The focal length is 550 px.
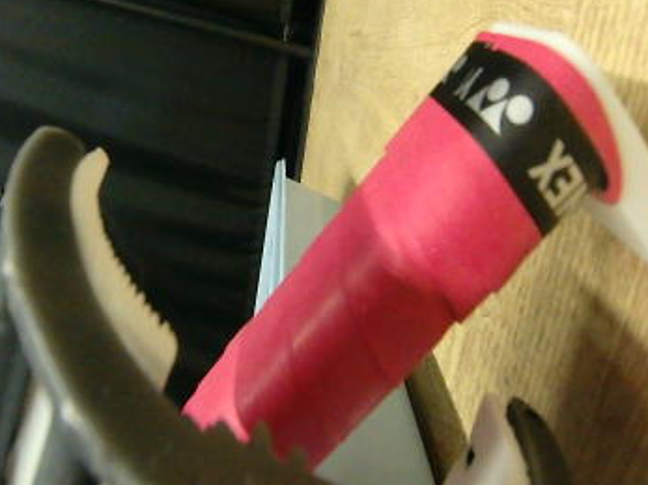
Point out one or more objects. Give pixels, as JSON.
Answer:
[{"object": "red handle", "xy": [443, 239]}]

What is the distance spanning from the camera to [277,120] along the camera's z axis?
622 mm

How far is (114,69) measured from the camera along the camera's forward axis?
1.921 feet

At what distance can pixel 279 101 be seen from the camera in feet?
2.016

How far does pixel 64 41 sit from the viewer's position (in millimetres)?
573

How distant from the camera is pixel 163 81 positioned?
1.951 ft

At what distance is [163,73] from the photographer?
59.2cm
